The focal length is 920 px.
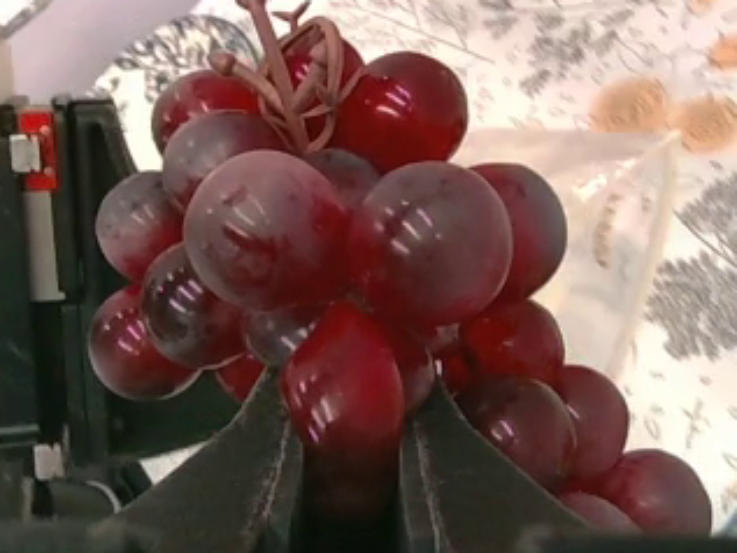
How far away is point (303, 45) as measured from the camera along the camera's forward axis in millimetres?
149

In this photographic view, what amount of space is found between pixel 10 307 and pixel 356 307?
0.455 ft

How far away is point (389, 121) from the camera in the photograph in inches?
5.58

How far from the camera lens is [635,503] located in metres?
0.138

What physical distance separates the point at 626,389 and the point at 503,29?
223 millimetres

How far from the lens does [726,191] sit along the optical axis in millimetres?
412

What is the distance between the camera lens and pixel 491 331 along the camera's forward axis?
13.8cm

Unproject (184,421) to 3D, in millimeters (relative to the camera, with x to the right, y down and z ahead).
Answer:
(-53, 42, 266)

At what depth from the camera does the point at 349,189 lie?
0.127 metres

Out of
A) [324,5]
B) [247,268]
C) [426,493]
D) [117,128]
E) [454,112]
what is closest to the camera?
[426,493]

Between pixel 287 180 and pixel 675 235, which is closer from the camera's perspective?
pixel 287 180

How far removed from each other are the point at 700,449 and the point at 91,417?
256mm

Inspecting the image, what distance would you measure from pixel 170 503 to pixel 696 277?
362mm

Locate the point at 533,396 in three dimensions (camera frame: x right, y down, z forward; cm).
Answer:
(2.3, 1.7, 13.1)

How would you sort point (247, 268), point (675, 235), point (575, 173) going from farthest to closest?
point (575, 173) > point (675, 235) > point (247, 268)

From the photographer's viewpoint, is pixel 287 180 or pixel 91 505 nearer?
pixel 287 180

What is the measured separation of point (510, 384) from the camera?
13.2 cm

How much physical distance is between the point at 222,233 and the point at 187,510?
39 mm

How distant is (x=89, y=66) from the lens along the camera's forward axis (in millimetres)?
722

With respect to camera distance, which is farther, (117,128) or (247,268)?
(117,128)

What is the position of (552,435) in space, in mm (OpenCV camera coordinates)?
(25, 22, 128)

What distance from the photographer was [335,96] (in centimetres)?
14.4

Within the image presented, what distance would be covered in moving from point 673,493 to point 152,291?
0.279ft
